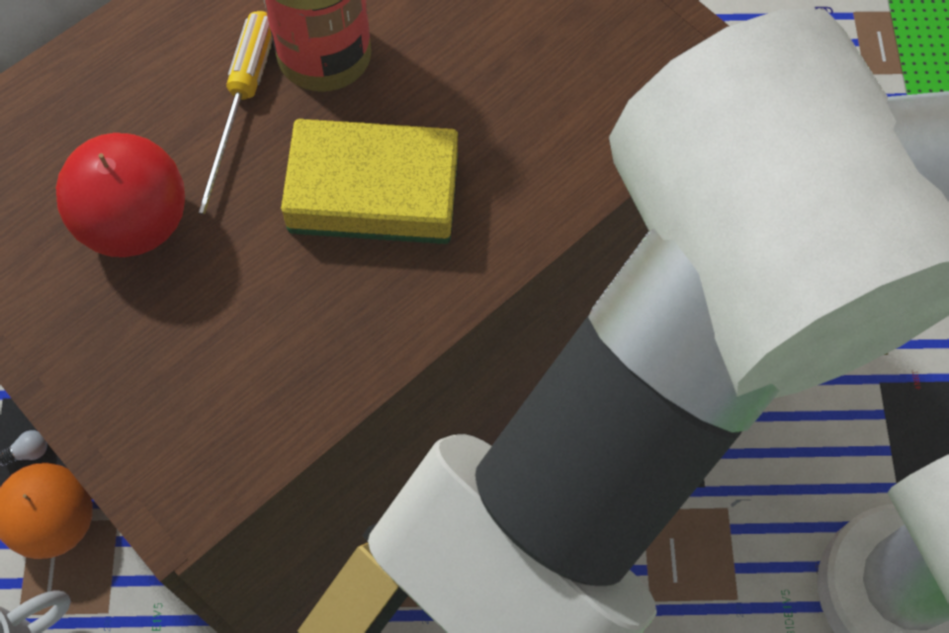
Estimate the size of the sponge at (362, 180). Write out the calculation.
True size ≈ 9.2 cm
Opposite edges: (286, 175), (454, 187)
Size in pixels = sqrt((454 - 286)^2 + (187 - 175)^2) = 168 px
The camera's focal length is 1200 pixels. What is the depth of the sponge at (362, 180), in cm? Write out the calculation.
Depth = focal length * true size / size in pixels = 1200 * 9.2 / 168 = 65.7 cm
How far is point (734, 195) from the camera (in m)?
0.374
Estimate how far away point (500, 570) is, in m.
0.439
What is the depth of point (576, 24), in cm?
73.2
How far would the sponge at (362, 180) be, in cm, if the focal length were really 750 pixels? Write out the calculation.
Depth = focal length * true size / size in pixels = 750 * 9.2 / 168 = 41.1 cm
